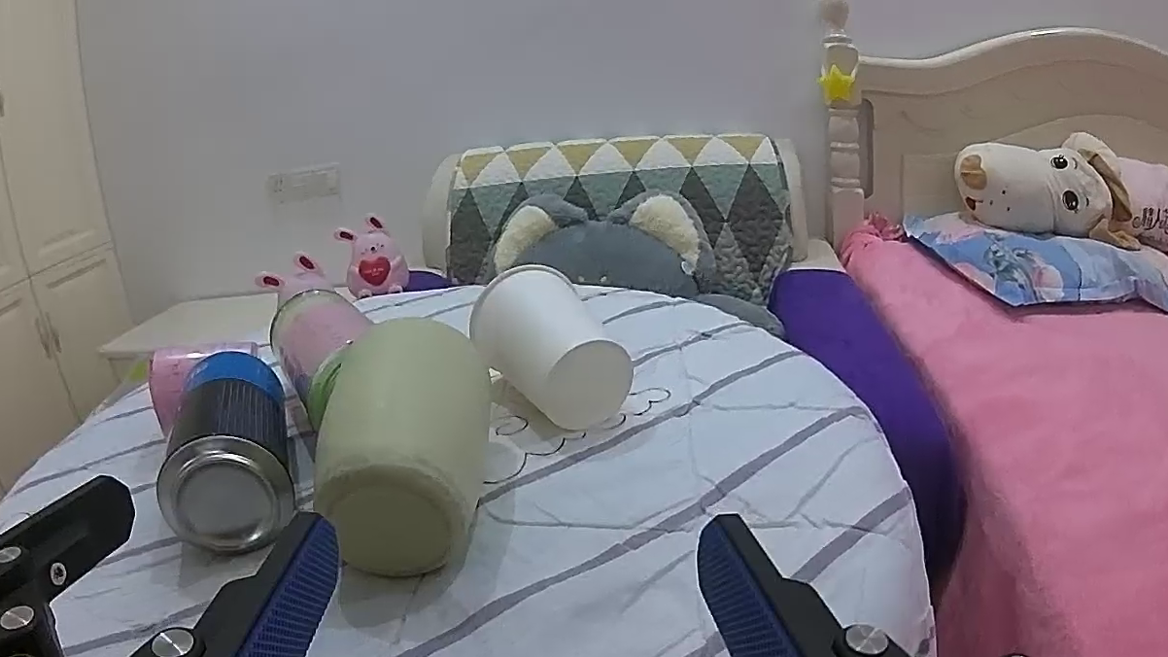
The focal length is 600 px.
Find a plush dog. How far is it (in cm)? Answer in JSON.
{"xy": [992, 187], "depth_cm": 75.6}
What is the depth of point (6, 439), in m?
1.36
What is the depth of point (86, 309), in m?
1.67
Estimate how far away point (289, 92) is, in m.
1.34
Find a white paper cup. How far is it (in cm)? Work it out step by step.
Location: (533, 328)
Edge pixels: (510, 382), (593, 314)
Size in the image = sqrt((593 - 510)^2 + (382 - 314)^2) = 107 px
Actual size ≈ 5.6 cm
Depth = focal length * actual size / size in the image = 600 * 5.6 / 107 = 31.4 cm
